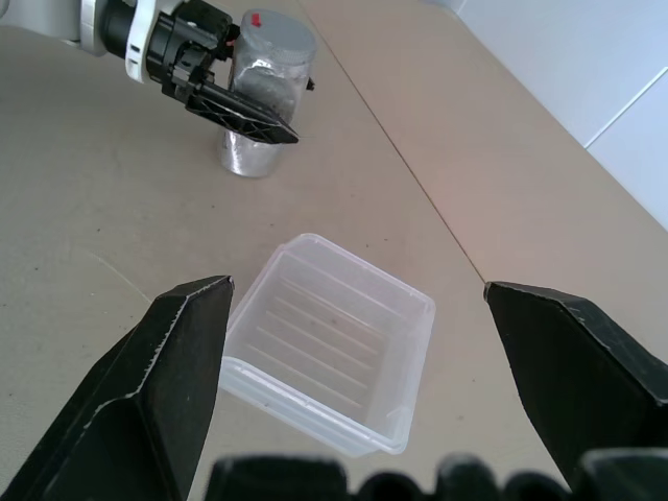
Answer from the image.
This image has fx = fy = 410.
Q: Please give distance of the box @ <331, 339> from point <126, 166>. Give it in millimetres.
A: 192
Q: Now find how far point <289, 46> is from point <348, 149>. Give it in millimetres.
A: 169
Q: What's the camera's distance to the box @ <331, 339>, in millimetres?
A: 280
Q: So how far away from us is point <605, 412> in this picture, in millimetres?
A: 65
Q: Estimate the camera's range to point <332, 348>. Give it in millimetres.
A: 275
Q: What is the true 3D distance from point <169, 275> to point <605, 412>, in millimetres?
A: 245
Q: Using depth, how far is point <589, 415> from point <332, 348>, in millimetres?
A: 214
Q: Depth estimate for point <589, 415>, please. Give it in millimetres.
A: 68
